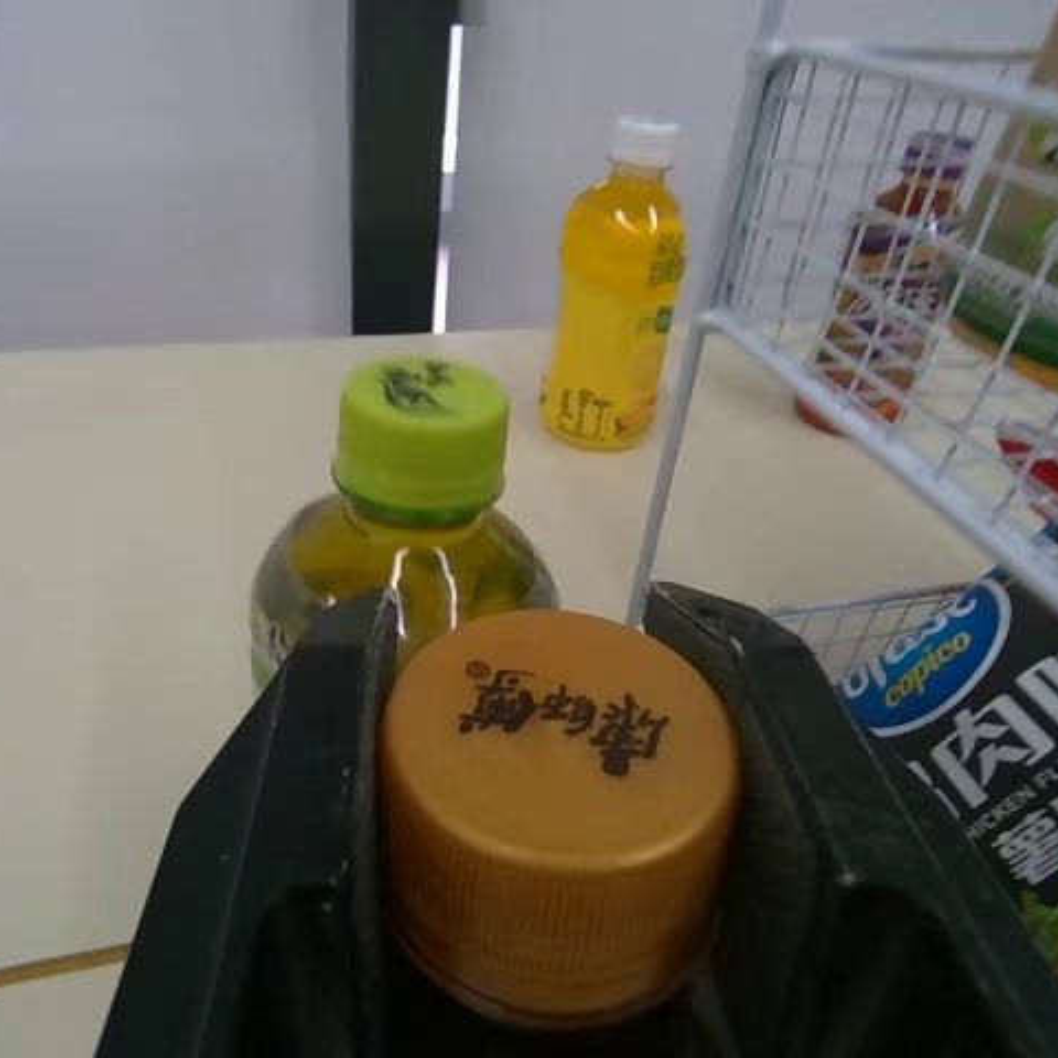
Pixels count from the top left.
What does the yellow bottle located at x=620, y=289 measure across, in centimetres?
Approx. 5.9 cm.
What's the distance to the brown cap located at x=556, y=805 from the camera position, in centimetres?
Approx. 6.5 cm.
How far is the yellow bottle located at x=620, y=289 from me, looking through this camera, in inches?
Approx. 16.4 in.
